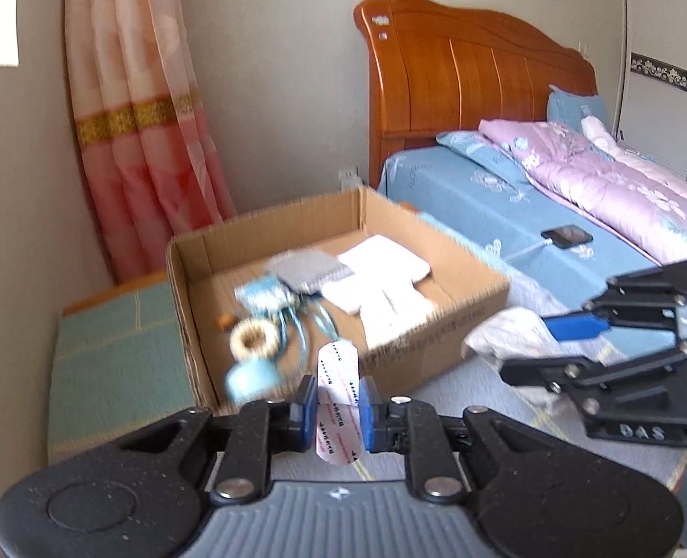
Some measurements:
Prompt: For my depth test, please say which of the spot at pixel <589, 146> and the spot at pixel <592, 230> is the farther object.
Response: spot at pixel <589, 146>

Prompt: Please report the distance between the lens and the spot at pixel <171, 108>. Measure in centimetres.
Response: 64.7

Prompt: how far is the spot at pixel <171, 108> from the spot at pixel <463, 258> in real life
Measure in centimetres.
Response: 69.1

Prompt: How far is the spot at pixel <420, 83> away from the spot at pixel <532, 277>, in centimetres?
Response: 81.1

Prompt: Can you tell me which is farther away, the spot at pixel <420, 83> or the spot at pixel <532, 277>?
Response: spot at pixel <420, 83>

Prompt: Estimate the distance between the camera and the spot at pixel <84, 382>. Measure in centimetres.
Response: 27.4

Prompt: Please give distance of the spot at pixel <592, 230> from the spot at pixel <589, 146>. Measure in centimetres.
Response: 54.9

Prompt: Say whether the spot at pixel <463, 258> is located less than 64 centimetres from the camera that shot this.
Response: yep

